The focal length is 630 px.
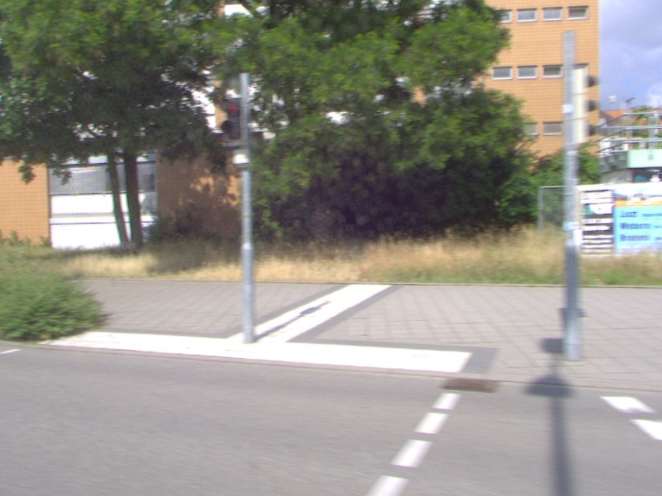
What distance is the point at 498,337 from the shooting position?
8325mm

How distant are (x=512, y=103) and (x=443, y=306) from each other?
8960mm

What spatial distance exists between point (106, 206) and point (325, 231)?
15.6 m

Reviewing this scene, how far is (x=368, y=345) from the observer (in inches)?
317

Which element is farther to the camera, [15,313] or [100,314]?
[100,314]

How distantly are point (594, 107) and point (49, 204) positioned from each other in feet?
98.4

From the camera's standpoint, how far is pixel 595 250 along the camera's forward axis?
14.9m

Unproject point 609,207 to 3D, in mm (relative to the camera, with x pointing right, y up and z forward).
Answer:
(6417, 896, 14732)

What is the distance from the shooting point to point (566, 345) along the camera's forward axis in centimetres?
714

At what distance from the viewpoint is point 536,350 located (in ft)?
25.0

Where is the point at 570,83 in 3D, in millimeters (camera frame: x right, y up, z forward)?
(2610, 1729, 6941)

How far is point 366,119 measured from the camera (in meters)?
15.1

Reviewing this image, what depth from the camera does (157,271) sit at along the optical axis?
54.7 feet

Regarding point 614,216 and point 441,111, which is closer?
point 614,216

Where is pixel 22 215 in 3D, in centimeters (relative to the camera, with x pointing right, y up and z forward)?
(-1591, 160, 3170)

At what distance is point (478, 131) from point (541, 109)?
27508 millimetres

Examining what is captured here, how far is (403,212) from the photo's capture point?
83.2 ft

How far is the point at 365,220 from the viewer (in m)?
26.6

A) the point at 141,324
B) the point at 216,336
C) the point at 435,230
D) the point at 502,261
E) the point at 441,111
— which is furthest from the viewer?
the point at 435,230

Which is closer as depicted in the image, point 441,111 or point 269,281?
point 269,281

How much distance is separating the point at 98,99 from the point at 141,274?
14.8ft

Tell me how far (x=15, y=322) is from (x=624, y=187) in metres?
12.9

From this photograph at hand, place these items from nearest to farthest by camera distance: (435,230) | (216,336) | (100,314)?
(216,336) < (100,314) < (435,230)
